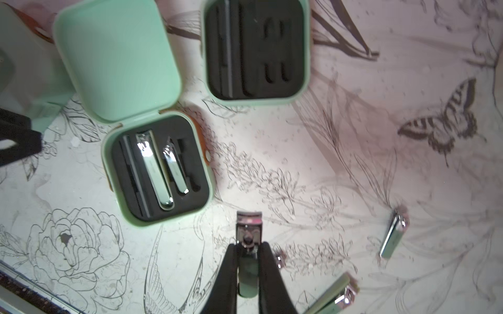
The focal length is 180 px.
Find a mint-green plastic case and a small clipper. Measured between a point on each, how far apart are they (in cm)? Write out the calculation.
Mint-green plastic case: pixel (110, 37), depth ~ 18.0 cm
Small clipper: pixel (144, 139), depth ~ 19.6 cm
Gap in the image plane ~ 9.9 cm
Depth gap = 19.6 - 18.0 = 1.6 cm
Total distance = sqrt(gap in the image plane**2 + depth gap**2) = sqrt(9.9**2 + 1.6**2) = 10.0 cm
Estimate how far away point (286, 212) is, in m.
0.21
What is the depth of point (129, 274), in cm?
22.1
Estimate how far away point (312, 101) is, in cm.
19.6
